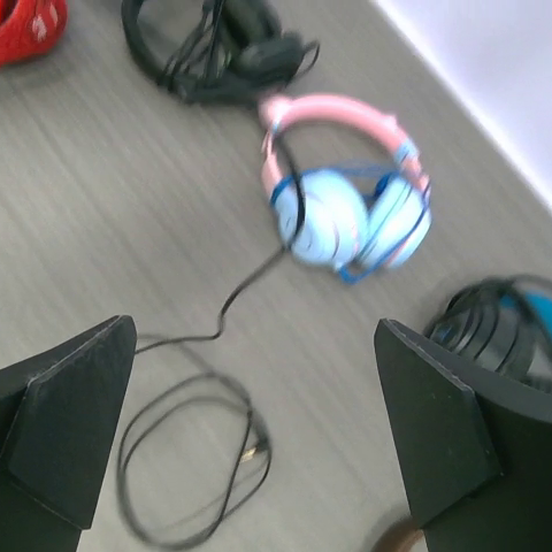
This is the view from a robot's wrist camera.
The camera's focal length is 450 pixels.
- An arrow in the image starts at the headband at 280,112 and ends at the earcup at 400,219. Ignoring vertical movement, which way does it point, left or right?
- right
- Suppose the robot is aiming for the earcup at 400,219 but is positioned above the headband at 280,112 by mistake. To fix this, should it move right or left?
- right
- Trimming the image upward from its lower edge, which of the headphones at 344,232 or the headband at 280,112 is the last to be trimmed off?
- the headband
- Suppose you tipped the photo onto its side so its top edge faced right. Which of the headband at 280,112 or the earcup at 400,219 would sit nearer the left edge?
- the earcup
